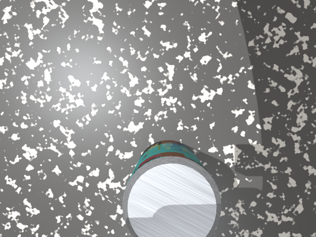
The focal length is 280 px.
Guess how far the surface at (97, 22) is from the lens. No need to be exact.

The depth of the surface at (97, 22) is 30cm.

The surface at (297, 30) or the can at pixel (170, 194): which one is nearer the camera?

In this photo, of the surface at (297, 30) and the can at pixel (170, 194), the one closer to the camera is the can at pixel (170, 194).

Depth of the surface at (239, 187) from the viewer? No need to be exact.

The distance between the lens and the surface at (239, 187) is 31cm.

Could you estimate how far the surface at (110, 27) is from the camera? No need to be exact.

The surface at (110, 27) is at a depth of 30cm.

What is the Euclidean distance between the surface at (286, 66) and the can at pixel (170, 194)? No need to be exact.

A string stretched from the surface at (286, 66) to the can at pixel (170, 194) would measure 20cm.

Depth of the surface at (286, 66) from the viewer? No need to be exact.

Relative to the camera, the surface at (286, 66) sits at a depth of 30cm.

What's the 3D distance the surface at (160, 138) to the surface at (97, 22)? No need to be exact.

The surface at (160, 138) and the surface at (97, 22) sit about 14cm from each other.

